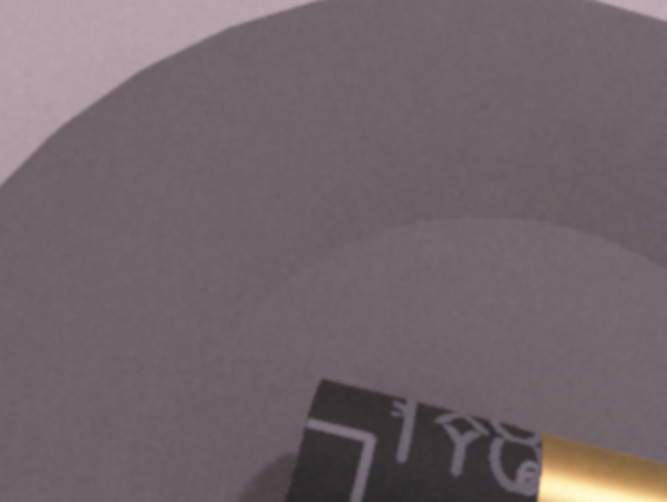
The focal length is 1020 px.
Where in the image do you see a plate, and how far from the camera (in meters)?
(500, 287), 0.203 meters

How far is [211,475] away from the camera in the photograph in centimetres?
18.4

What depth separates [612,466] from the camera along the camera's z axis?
0.520 feet

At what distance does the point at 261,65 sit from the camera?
21.0cm

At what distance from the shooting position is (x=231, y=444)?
7.36 inches

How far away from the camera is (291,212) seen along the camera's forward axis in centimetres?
20.4

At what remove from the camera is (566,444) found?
0.533ft
